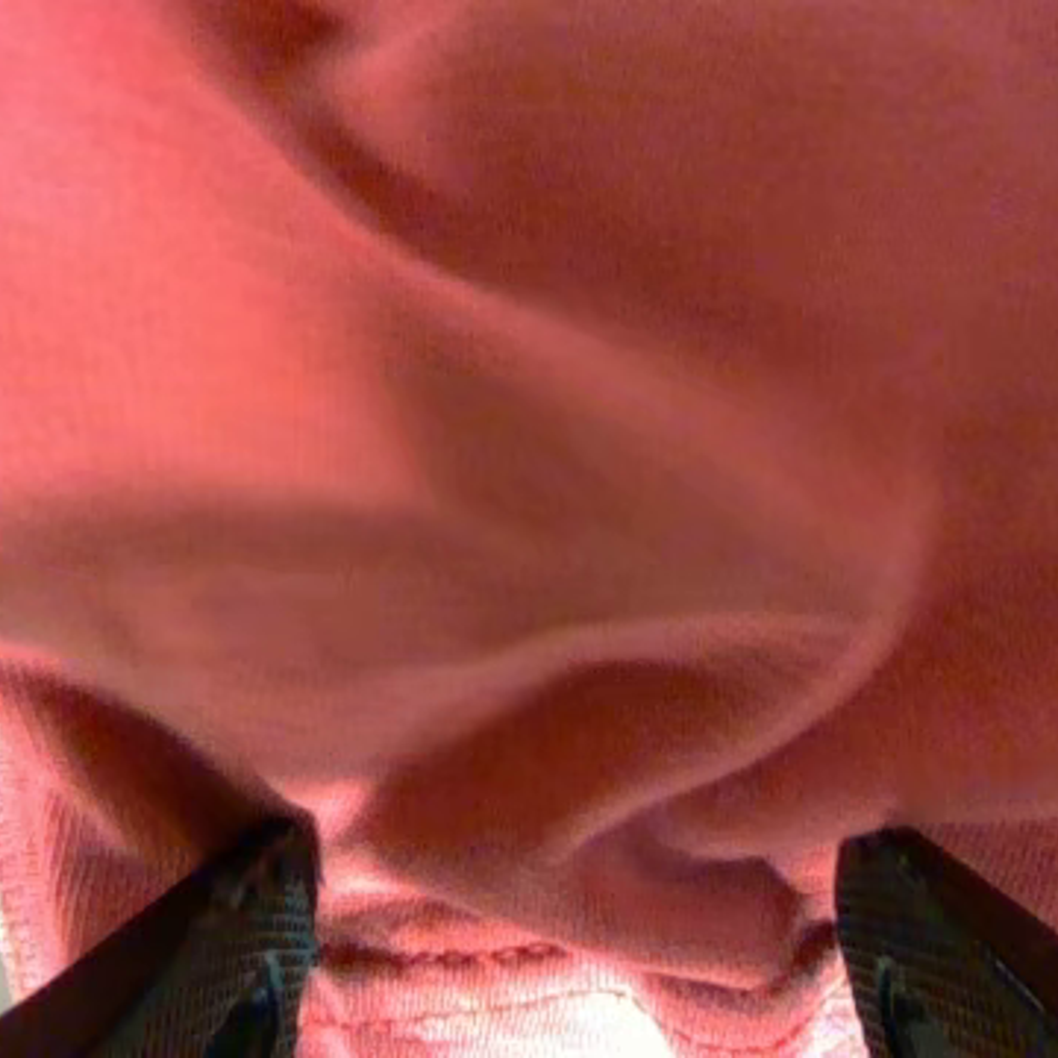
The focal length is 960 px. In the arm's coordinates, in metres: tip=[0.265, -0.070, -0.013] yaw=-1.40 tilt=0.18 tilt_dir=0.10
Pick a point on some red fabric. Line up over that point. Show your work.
Red fabric: at (630, 442)
Spot straight below the gripper: (565, 868)
Offset right in the picture ≈ 0.006 m
Offset up in the picture ≈ 0.044 m
Picture right, in the arm's axes = (cos(yaw), sin(yaw)) = (cos(-1.40), sin(-1.40)) = (0.170, -0.985)
Picture up, in the arm's axes = (-sin(yaw), cos(yaw)) = (0.985, 0.170)
Move = offset right * picture right + offset up * picture up = 0.006 * (0.170, -0.985) + 0.044 * (0.985, 0.170) = (0.044, 0.002) m
New position = tip + move = (0.265, -0.070) + (0.044, 0.002) = (0.309, -0.068) m
Distance to move = sqrt(0.044^2 + 0.002^2) = 0.044 m
Lined up to begin with (within 0.02 m)? 0.044 >= 0.02, so no
